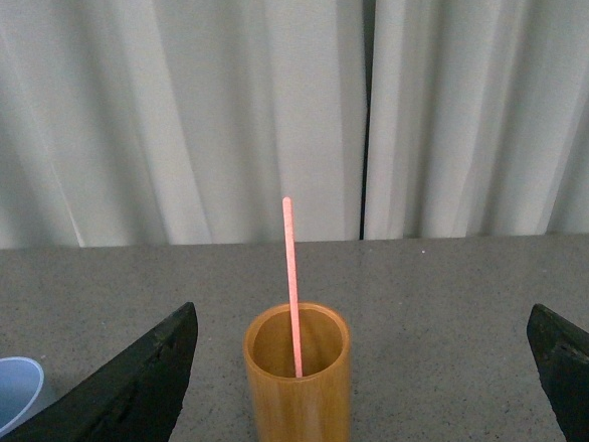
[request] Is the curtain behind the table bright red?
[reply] No, the curtain behind the table is pale grey, not bright red.
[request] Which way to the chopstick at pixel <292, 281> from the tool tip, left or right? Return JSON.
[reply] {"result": "left"}
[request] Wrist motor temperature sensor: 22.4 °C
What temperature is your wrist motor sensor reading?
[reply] My wrist motor temperature sensor reads 22.4 °C.
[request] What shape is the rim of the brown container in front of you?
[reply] The rim of the brown container is round.
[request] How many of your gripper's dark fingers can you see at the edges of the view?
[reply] Two fingers.
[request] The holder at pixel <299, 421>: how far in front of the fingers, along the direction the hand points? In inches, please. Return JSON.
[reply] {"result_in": 3.9}
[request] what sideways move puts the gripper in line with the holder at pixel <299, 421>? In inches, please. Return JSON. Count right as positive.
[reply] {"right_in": -1.0}
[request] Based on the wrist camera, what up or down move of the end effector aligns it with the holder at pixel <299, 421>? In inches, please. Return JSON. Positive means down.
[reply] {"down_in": 7.6}
